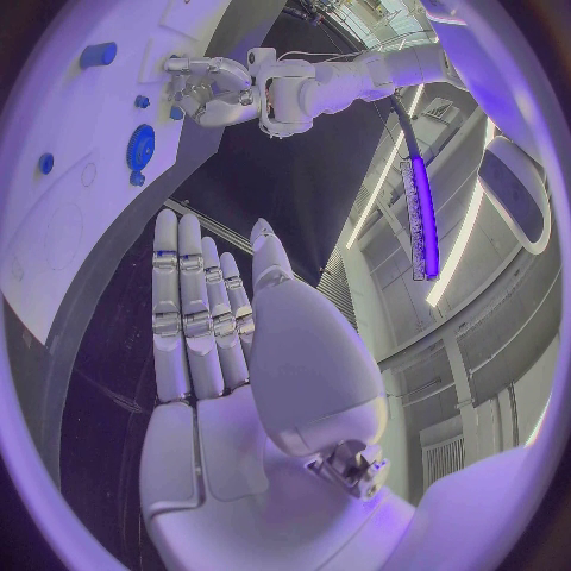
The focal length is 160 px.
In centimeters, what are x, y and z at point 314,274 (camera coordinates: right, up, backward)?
(34.0, 8.9, -156.4)

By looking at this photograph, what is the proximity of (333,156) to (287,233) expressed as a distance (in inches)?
25.58

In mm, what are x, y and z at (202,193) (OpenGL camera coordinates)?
(-539, 515, -977)

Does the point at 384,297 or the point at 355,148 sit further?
the point at 384,297

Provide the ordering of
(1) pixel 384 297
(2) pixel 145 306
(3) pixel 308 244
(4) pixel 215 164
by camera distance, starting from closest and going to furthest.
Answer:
1. (2) pixel 145 306
2. (4) pixel 215 164
3. (3) pixel 308 244
4. (1) pixel 384 297

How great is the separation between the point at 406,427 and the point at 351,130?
313.5 cm

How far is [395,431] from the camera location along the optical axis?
1471 millimetres

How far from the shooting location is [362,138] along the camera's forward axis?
3.460 ft

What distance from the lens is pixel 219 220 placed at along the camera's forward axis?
1093 millimetres

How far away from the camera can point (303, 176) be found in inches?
44.72

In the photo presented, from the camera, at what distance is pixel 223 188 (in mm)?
1039

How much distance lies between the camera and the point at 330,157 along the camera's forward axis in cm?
109.7

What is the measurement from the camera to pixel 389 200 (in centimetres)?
269.4

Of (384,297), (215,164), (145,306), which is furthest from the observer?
(384,297)

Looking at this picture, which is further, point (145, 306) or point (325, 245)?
point (325, 245)

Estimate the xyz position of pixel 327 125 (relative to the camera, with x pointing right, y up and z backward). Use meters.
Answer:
(0.366, 0.986, -0.973)

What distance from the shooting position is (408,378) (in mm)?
1873

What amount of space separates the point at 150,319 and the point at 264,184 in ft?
3.359

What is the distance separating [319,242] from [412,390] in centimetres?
237.2

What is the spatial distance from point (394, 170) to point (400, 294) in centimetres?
213.0

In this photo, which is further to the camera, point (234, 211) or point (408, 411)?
point (408, 411)

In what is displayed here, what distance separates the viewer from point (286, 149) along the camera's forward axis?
1.015m

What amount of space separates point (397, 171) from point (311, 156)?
293.1cm
